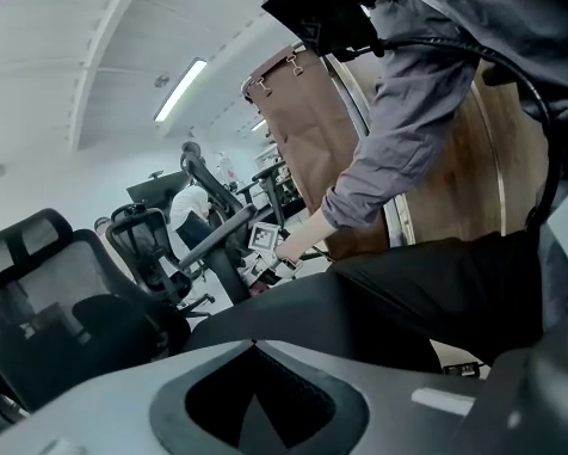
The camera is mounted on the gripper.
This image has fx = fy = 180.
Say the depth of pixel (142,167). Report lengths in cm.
244.1
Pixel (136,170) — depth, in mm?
2332
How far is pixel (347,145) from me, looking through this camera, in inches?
22.4
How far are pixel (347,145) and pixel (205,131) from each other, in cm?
471.5
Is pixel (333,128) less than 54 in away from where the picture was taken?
Yes
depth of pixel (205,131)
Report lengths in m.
4.144
